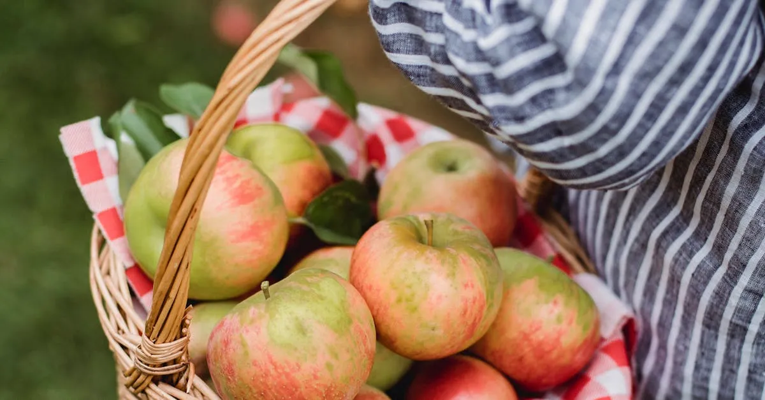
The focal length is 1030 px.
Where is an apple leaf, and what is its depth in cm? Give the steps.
Pixel: (125, 156)
Opposite edges: (117, 111), (126, 199)
Size in pixels = sqrt((126 - 117)**2 + (199 - 111)**2) = 88 px
True size ~ 4.5 cm
Distance = focal length * true size / size in pixels = 1030 * 4.5 / 88 = 52.7 cm
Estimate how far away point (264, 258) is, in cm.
47.4
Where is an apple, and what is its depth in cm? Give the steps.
Pixel: (220, 226)
Opposite edges: (130, 191), (283, 252)
Size in pixels = sqrt((283 - 130)**2 + (252 - 191)**2) = 165 px
True size ~ 7.5 cm
Distance = focal length * true size / size in pixels = 1030 * 7.5 / 165 = 46.8 cm
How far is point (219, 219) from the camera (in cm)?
46.2
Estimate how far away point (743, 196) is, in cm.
42.9
